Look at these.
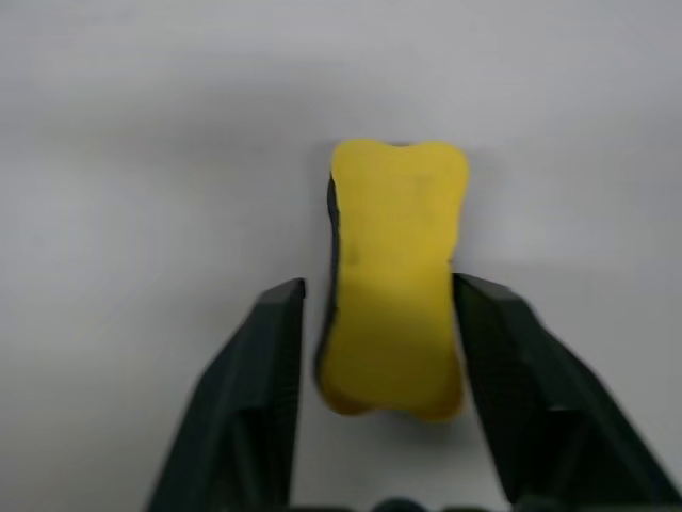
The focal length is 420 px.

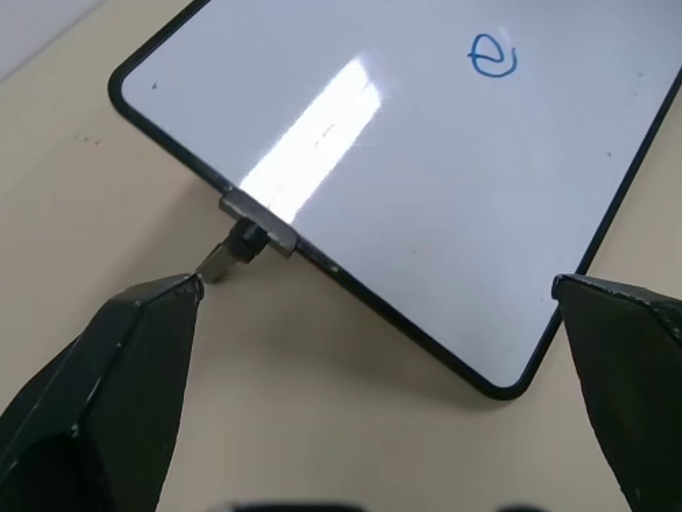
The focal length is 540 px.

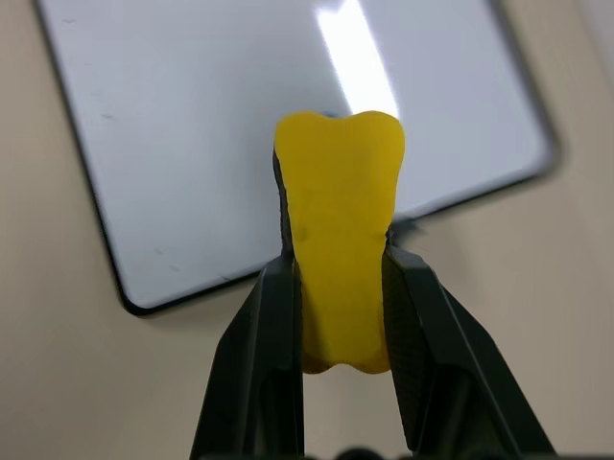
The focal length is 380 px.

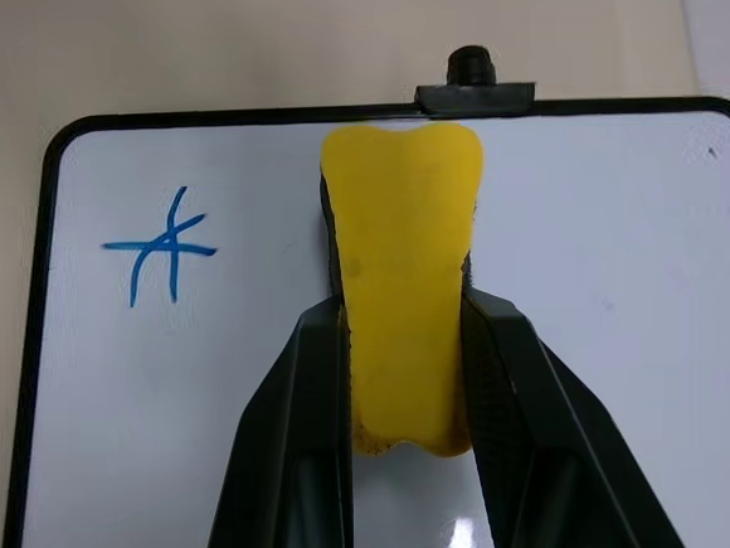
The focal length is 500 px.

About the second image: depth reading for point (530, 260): 208 mm.
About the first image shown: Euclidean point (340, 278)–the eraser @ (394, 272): 13 mm.
